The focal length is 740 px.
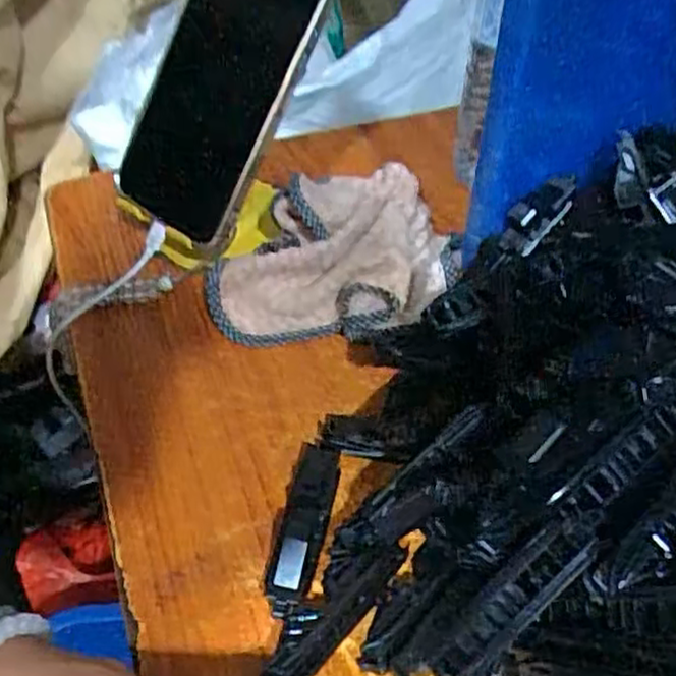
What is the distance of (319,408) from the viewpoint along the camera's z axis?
1.223 ft

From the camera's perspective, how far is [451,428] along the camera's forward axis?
12.80 inches

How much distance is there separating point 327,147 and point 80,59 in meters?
0.46

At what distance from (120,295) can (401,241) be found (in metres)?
0.16

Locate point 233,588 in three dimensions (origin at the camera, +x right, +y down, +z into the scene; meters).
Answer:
(-0.044, 0.105, 0.309)

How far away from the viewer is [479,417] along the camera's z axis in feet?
1.06

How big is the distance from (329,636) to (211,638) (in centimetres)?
4.9

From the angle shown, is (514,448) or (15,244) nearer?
(514,448)

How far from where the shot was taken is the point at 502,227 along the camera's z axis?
1.228 ft

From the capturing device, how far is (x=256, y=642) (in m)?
0.29

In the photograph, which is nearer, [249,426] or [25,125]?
[249,426]

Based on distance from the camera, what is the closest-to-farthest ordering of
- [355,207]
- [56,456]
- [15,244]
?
[355,207] → [56,456] → [15,244]

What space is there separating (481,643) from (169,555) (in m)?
0.14

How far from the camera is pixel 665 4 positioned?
14.44 inches

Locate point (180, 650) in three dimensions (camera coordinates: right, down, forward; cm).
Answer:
(-6.2, 12.3, 29.0)

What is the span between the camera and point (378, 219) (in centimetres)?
40.7

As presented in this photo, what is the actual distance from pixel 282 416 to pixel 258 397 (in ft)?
0.06

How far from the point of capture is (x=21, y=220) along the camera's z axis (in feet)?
3.04

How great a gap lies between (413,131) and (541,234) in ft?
0.72

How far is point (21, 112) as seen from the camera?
898mm

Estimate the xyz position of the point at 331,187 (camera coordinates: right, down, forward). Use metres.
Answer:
(-0.004, -0.086, 0.427)

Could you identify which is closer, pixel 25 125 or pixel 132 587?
pixel 132 587

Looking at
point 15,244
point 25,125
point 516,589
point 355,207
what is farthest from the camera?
point 15,244
